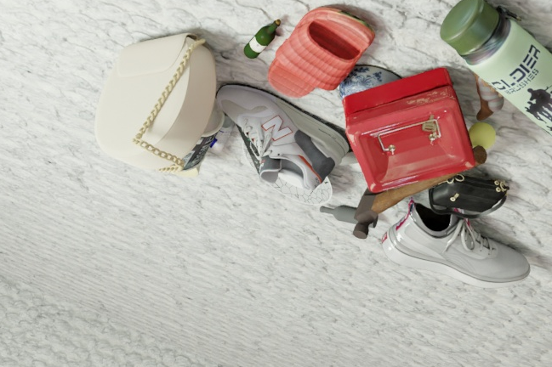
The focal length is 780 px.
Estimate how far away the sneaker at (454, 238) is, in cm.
135.3
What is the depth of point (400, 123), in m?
1.03
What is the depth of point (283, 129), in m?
1.23
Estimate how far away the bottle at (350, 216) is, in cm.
149.2
